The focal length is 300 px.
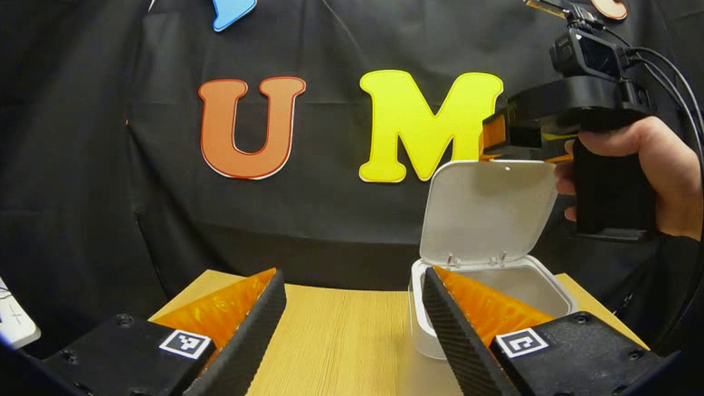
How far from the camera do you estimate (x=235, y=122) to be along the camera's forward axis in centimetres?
64.4

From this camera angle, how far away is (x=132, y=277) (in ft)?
2.204

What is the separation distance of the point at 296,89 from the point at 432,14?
40.0 cm

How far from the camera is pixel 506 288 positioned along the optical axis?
0.391 meters

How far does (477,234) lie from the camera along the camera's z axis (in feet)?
1.240

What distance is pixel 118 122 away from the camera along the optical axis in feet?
1.939

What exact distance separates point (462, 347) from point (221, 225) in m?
0.740

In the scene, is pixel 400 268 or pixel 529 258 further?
pixel 400 268

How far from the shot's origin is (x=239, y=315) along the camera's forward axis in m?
0.100

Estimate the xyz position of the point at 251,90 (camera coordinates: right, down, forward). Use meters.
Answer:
(-0.248, -0.286, 0.624)

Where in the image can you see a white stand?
[18, 322]

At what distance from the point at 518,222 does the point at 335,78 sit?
1.694ft

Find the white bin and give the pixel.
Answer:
[420,329]

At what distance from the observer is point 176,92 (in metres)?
0.618

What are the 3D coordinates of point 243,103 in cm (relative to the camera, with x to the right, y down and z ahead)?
(-26.5, -25.1, 63.0)

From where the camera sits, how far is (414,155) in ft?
2.123

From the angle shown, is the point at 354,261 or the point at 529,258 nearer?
the point at 529,258

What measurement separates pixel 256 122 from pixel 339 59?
0.262 meters

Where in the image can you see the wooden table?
(336, 374)
